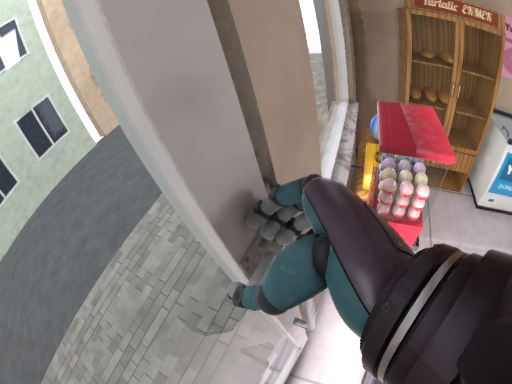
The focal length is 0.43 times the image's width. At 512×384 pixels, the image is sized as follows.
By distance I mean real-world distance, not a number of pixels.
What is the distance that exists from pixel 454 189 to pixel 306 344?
6.713 feet

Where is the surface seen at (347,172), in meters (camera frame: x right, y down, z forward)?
(0.469, -0.100, 1.057)

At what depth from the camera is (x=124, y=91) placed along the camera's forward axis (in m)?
0.097

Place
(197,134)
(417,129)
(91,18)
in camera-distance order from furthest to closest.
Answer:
(417,129) → (197,134) → (91,18)

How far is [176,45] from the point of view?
104 millimetres

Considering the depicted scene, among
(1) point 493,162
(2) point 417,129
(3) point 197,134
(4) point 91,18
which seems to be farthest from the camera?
(1) point 493,162

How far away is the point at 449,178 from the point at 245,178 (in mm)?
2594

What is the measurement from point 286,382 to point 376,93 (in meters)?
2.510

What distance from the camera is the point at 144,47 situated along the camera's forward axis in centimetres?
8.8

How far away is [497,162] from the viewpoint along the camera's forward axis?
3.346ft

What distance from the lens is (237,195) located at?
0.194 m

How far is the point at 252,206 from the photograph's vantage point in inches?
8.68

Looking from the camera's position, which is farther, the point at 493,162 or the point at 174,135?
the point at 493,162

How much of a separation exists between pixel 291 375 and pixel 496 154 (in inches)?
92.54

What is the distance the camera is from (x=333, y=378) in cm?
96.7

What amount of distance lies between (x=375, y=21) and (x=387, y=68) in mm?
458

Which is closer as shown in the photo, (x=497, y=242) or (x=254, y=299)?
(x=254, y=299)

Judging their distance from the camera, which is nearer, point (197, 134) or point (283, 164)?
point (197, 134)

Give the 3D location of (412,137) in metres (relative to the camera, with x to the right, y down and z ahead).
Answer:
(0.377, -0.131, 0.425)

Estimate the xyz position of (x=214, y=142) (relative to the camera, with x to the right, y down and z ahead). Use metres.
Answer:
(-0.030, -0.036, 0.154)

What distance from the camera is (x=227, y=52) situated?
0.604 feet

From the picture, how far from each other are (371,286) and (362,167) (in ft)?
4.053

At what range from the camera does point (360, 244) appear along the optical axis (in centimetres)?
7.8
